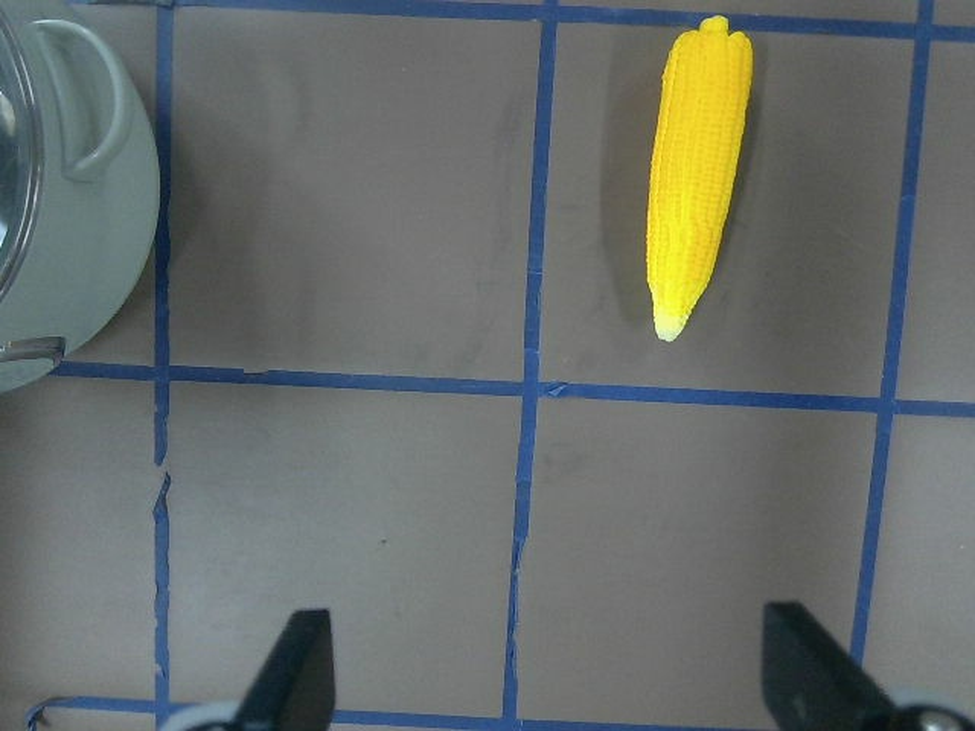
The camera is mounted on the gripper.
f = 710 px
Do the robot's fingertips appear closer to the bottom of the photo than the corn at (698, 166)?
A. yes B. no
A. yes
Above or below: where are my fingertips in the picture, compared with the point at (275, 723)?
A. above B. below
A. above
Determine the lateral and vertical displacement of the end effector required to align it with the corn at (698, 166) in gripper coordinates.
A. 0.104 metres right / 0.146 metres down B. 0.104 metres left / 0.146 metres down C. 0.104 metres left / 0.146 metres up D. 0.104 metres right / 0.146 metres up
D. 0.104 metres right / 0.146 metres up
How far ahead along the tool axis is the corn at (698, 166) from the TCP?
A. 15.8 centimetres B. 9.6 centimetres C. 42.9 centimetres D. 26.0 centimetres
D. 26.0 centimetres
